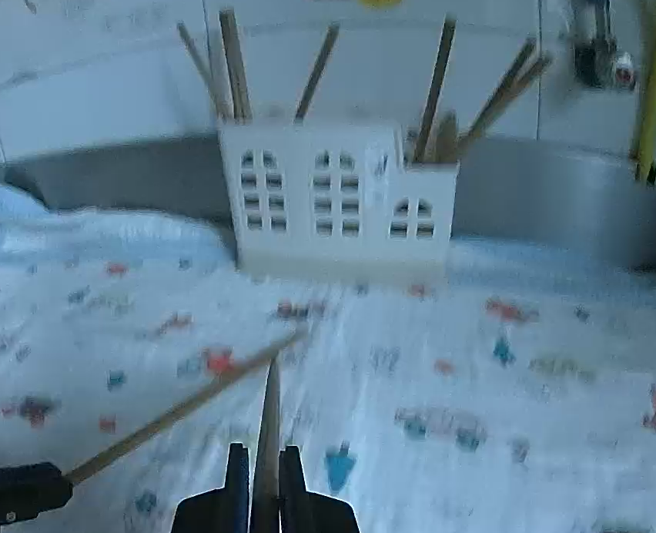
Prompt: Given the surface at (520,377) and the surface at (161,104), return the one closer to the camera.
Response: The surface at (520,377)

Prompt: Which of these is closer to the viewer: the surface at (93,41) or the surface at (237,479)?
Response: The surface at (237,479)

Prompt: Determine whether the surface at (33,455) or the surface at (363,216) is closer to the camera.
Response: The surface at (33,455)

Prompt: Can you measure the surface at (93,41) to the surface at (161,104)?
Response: 0.117 m

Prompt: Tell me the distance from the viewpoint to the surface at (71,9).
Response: 0.435 m

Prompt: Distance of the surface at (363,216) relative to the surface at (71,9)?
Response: 0.414 m

